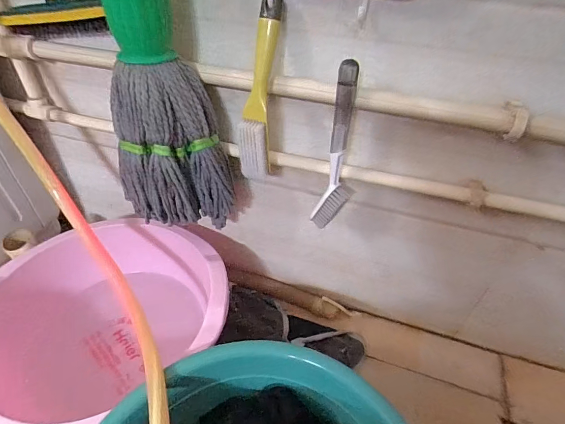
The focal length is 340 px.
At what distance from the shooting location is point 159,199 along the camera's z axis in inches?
20.35

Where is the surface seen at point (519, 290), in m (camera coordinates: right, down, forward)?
(0.407, 0.135, 0.589)

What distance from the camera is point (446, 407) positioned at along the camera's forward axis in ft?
2.115

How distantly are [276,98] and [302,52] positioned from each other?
0.080 meters

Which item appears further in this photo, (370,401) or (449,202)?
(449,202)

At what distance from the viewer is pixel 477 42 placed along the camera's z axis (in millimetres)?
374

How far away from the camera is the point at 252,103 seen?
0.439m

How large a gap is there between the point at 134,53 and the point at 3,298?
462 mm

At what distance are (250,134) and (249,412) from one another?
39.3cm

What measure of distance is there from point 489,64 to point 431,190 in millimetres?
187

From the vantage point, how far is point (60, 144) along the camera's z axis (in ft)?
2.381

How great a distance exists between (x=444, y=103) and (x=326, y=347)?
0.486m

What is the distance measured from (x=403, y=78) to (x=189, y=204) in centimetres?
34.3

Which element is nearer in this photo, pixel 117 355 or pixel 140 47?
pixel 140 47

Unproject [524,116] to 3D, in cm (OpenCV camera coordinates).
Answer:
(26.6, -10.5, 37.6)

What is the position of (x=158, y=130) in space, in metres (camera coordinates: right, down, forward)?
(-0.159, -0.104, 0.440)

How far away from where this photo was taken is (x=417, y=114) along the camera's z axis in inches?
17.44

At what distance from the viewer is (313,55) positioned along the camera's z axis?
17.23 inches

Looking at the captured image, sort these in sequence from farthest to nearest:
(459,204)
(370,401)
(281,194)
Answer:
(281,194) → (459,204) → (370,401)

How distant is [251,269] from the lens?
2.476ft

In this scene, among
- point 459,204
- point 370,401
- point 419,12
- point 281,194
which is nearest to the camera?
point 419,12

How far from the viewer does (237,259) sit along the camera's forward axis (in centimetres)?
75.2
